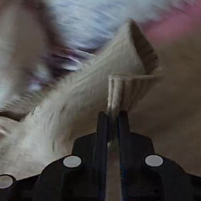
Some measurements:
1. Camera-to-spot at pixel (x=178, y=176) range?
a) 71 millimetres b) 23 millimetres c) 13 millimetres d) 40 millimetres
a)
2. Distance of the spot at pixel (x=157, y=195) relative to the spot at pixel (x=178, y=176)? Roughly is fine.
10 millimetres
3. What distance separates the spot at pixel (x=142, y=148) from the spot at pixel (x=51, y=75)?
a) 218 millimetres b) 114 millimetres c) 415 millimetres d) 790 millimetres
a)
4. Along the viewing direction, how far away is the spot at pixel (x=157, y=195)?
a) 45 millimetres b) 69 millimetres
b)
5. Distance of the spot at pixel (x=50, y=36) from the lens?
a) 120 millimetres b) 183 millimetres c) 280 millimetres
c)
